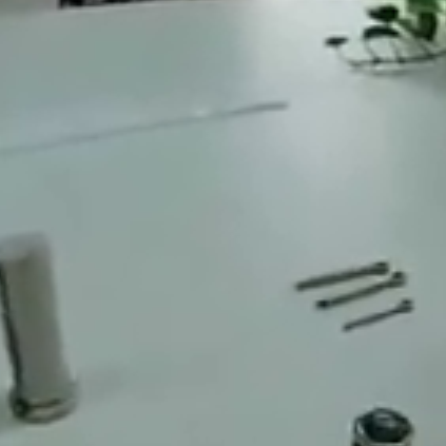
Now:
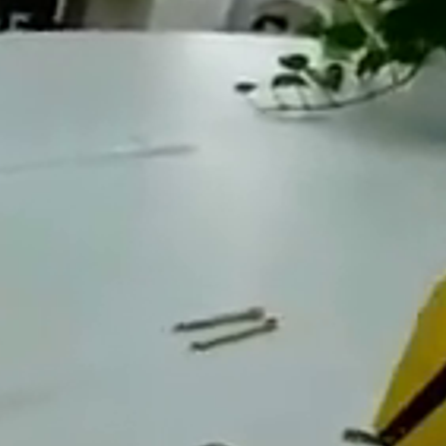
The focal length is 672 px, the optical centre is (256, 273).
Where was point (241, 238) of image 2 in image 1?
[353, 191]
